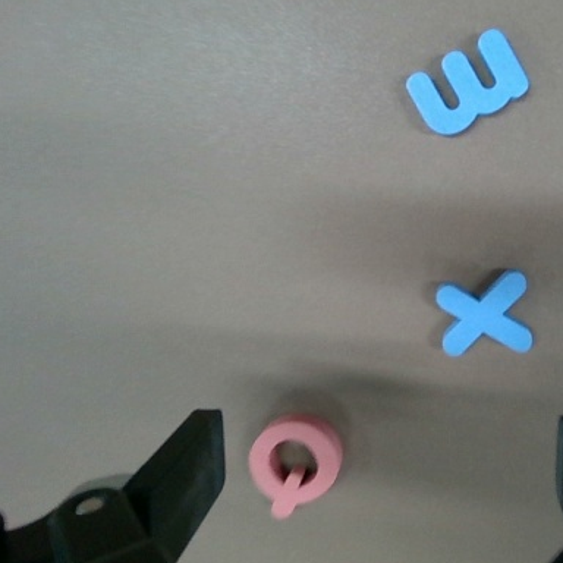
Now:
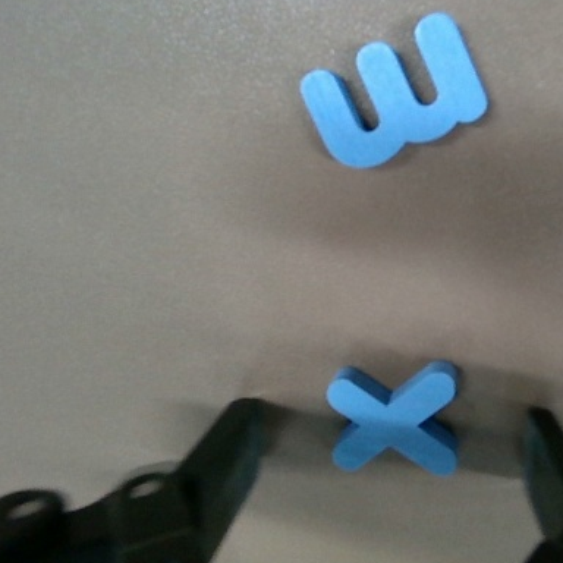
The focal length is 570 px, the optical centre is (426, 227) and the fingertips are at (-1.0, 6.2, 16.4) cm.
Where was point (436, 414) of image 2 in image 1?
[513, 305]
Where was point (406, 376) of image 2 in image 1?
[490, 281]
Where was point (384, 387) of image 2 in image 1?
[475, 292]
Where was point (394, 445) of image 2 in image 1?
[487, 331]
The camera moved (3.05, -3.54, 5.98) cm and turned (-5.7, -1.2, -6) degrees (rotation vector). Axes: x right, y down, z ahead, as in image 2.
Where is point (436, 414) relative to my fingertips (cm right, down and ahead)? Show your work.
Same point in image 1: (513, 305)
Lens distortion: small
With the camera's turn undone = (513, 305) rotated by (5.7, 1.2, 6) degrees = (519, 257)
Disparity in y = 257 - 414 = -157 px
Pixels from centre = 257 - 227 = 30 px
Depth = (focal length * move down - pixels from centre * move ahead) / disparity = (570 * (-3.54) - 30 * 5.98) / (-157) = (-2017.8 - 179.4) / (-157) = -2197.2 / (-157) = 14.0 cm
Right of the camera = (x - centre x) * depth / focal length = (436 - 426) * 14.0 / 570 = 0.2 cm
Down from the camera = (y - centre y) * depth / focal length = (414 - 227) * 14.0 / 570 = 4.6 cm
Offset = (right, down, depth) - fingertips = (0.2, 4.6, 14.0) - (-1.0, 6.2, 16.4) = (1.2, -1.6, -2.4) cm
Would closing now pinch that exact spot? no
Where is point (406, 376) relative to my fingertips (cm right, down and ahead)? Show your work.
Same point in image 1: (490, 281)
Lens distortion: small
With the camera's turn undone = (490, 281) rotated by (5.7, 1.2, 6) degrees = (499, 231)
Disparity in y = 231 - 376 = -145 px
Pixels from centre = 231 - 227 = 4 px
Depth = (focal length * move down - pixels from centre * move ahead) / disparity = (570 * (-3.54) - 4 * 5.98) / (-145) = (-2017.8 - 23.92) / (-145) = -2041.72 / (-145) = 14.1 cm
Right of the camera = (x - centre x) * depth / focal length = (406 - 426) * 14.1 / 570 = -0.5 cm
Down from the camera = (y - centre y) * depth / focal length = (376 - 227) * 14.1 / 570 = 3.7 cm
Offset = (right, down, depth) - fingertips = (-0.5, 3.7, 14.1) - (-1.0, 6.2, 16.4) = (0.5, -2.5, -2.3) cm
Would closing now pinch that exact spot? no
